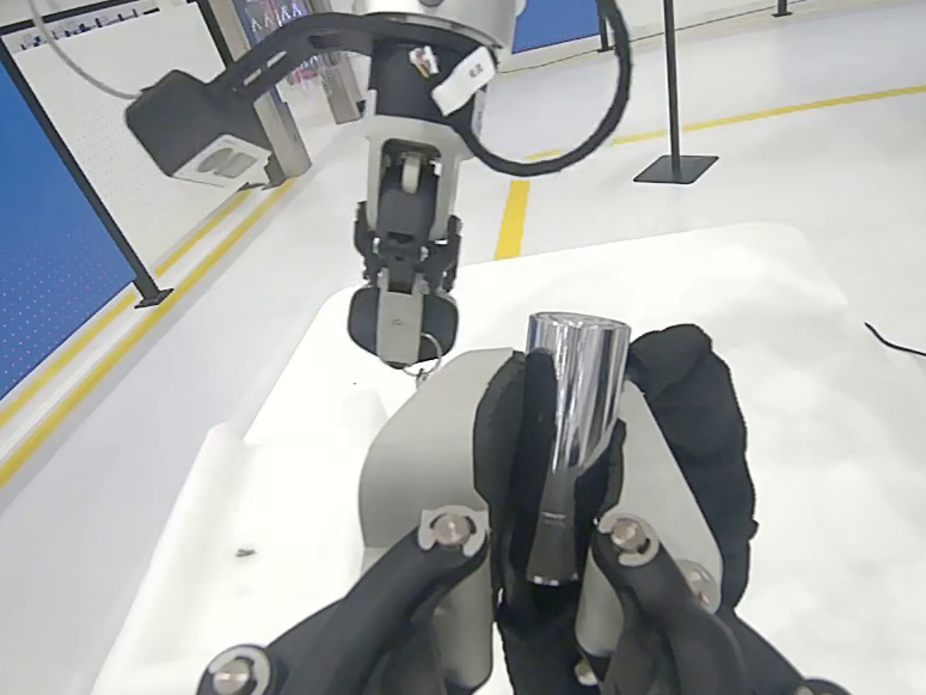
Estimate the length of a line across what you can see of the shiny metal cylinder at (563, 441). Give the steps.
Real size ≈ 5.0 cm
Edge pixels: (543, 584), (581, 315)
Size in pixels = √((581 − 543)² + (584 − 315)²) = 272 px
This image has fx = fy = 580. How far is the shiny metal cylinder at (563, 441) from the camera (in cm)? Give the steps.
Distance = focal length × real size / size in pixels = 580 × 5.0 / 272 = 10.7 cm
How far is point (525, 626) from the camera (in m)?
0.112
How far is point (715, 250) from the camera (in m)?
0.652
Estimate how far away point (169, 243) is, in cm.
284.8
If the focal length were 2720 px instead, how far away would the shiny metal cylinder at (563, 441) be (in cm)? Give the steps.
Distance = focal length × real size / size in pixels = 2720 × 5.0 / 272 = 50.0 cm
